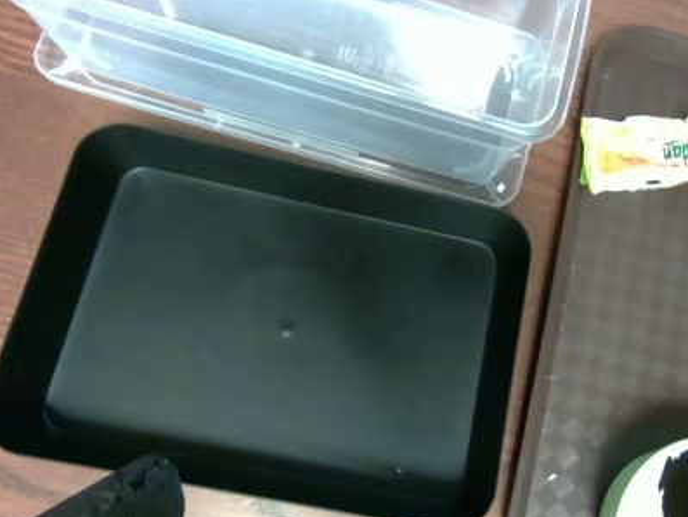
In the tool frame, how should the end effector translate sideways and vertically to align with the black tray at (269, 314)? 0.092m left, 0.097m down
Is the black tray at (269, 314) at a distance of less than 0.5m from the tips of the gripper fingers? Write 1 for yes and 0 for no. 1
